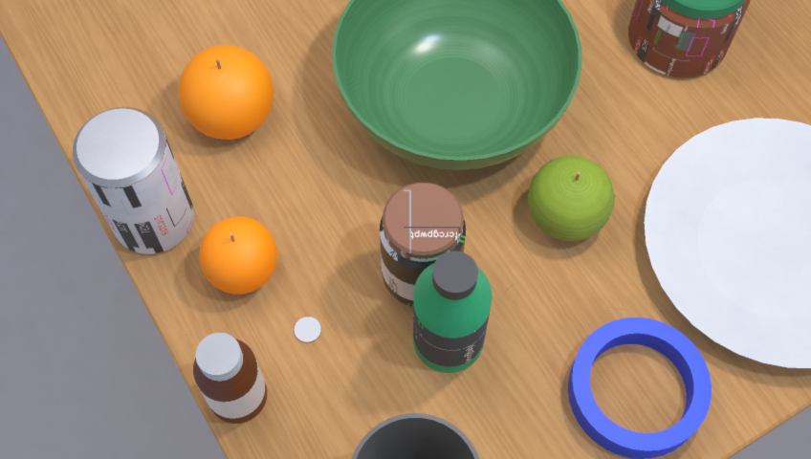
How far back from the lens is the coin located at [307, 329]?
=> Around 827 millimeters.
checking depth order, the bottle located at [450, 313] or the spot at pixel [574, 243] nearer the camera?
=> Should be the bottle located at [450, 313].
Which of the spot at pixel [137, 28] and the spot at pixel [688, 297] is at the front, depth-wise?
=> The closer one is the spot at pixel [688, 297].
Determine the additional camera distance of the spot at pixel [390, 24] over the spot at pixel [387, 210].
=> 159 millimeters.
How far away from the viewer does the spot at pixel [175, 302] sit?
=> 839 millimeters.
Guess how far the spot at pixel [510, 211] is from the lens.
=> Somewhere near 873 millimeters.
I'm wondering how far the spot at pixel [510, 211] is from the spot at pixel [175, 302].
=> About 276 millimeters, straight-line.
